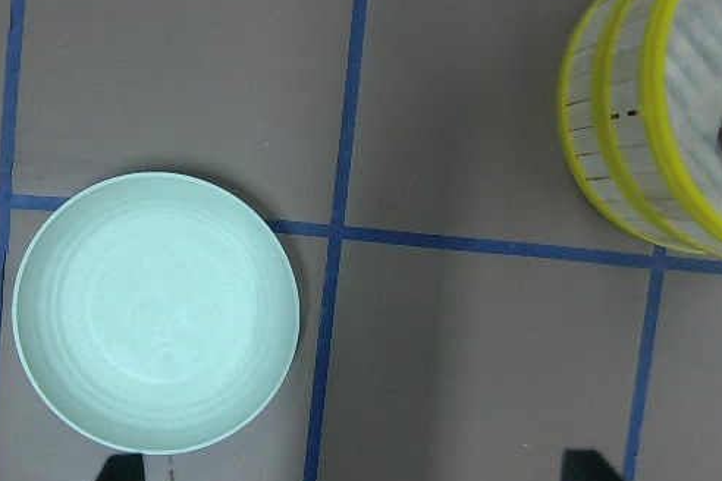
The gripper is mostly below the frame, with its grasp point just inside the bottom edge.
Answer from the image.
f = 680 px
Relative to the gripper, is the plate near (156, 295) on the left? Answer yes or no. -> Yes.
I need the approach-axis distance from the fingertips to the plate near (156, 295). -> 0.338 metres.
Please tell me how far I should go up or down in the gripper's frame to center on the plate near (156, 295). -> 0.031 metres down.
